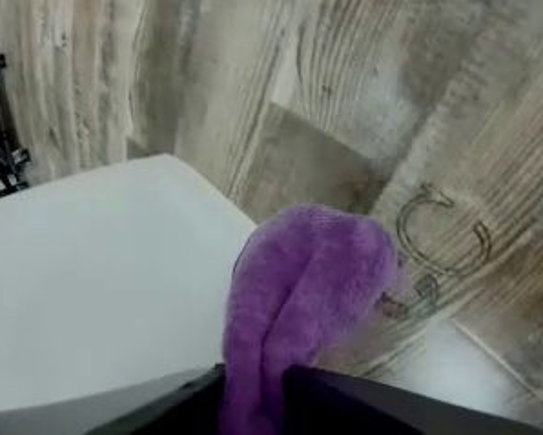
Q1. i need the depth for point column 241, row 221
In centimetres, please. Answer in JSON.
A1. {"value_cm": 25.0}

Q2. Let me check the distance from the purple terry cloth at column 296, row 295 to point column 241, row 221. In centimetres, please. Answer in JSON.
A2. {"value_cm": 14.8}

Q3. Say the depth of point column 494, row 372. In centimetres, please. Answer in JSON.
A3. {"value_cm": 15.9}

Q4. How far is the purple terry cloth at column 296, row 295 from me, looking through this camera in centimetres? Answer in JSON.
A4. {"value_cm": 10.9}

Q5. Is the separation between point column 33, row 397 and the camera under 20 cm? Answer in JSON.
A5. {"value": true}

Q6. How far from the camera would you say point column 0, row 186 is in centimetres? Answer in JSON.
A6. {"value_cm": 118.8}

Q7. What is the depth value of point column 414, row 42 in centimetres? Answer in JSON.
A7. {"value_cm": 13.1}

